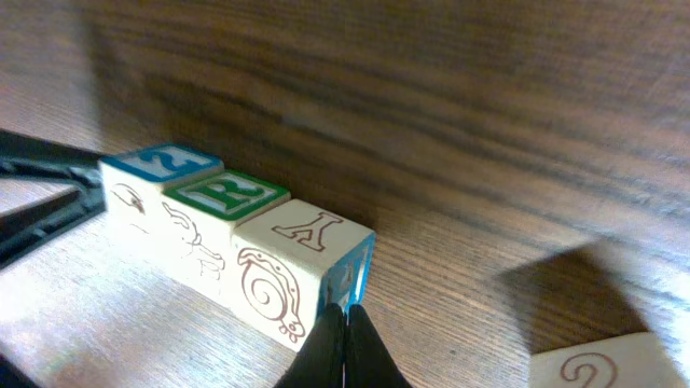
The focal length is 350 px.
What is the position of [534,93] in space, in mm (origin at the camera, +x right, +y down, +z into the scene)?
(46, -24, 82)

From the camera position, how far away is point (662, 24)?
0.069 metres

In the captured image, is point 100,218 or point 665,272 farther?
point 100,218

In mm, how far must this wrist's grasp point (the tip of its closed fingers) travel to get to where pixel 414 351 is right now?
41

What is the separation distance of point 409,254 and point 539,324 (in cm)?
4.1

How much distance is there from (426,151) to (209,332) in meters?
0.141

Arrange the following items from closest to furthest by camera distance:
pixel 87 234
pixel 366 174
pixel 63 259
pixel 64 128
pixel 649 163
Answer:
pixel 649 163 < pixel 366 174 < pixel 64 128 < pixel 87 234 < pixel 63 259

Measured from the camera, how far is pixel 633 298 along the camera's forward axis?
86mm

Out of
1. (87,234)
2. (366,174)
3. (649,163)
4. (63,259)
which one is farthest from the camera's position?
(63,259)

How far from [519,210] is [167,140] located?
132 mm

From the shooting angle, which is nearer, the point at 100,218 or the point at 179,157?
the point at 179,157

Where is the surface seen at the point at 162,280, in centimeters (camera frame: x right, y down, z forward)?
(-9.1, 4.5, 17.7)

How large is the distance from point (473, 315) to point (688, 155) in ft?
0.213

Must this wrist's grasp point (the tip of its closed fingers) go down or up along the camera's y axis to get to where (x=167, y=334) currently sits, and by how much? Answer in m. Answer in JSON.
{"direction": "down", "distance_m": 0.043}

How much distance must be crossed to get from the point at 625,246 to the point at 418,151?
2.16 inches

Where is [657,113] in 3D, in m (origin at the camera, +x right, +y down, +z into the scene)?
(0.067, -0.017, 0.074)

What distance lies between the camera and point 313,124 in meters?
0.111

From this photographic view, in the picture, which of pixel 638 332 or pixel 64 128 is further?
pixel 64 128

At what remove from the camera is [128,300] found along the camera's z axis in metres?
0.198

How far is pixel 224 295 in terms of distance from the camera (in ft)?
0.347

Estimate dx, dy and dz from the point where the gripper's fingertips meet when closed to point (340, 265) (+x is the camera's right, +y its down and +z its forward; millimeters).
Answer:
(0, -15, -1)

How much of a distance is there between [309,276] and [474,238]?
0.048 m

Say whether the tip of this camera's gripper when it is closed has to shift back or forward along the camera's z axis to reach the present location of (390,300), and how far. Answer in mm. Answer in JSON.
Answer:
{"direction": "forward", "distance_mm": 23}

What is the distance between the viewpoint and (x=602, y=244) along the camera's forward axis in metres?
0.085

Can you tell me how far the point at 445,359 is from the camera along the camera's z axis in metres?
0.115

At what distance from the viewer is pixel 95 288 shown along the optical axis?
0.212m

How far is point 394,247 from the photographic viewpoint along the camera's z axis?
0.112 metres
